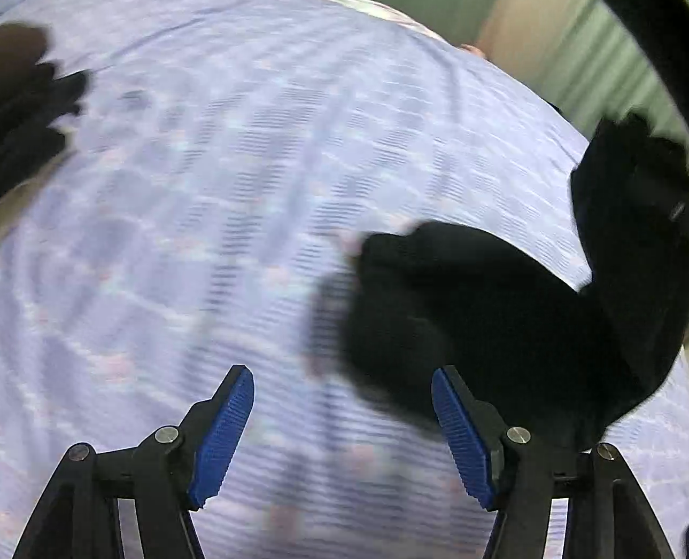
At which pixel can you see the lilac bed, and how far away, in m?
(219, 180), 0.266 m

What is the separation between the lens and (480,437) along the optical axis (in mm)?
73

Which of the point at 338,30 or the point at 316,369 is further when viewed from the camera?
the point at 338,30

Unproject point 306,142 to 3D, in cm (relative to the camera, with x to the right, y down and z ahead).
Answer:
(-4.0, -14.4, 32.1)

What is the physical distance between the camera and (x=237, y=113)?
32.0 centimetres

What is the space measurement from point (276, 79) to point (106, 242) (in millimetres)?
310

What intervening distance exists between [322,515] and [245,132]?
1.122ft

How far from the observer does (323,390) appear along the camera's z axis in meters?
0.202

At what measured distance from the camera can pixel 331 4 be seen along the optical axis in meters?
0.878

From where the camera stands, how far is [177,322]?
0.654ft

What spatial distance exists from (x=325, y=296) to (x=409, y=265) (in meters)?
0.065

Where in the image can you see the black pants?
(497, 314)

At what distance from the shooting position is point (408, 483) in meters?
0.185

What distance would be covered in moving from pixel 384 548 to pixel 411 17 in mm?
2237

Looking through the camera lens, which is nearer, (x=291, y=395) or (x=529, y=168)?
(x=291, y=395)

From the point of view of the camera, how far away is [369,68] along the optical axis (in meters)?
0.496

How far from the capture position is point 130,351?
0.590ft

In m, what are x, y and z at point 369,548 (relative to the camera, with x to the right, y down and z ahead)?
(0.016, 0.169, 0.155)

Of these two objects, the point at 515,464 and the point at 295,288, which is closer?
the point at 515,464
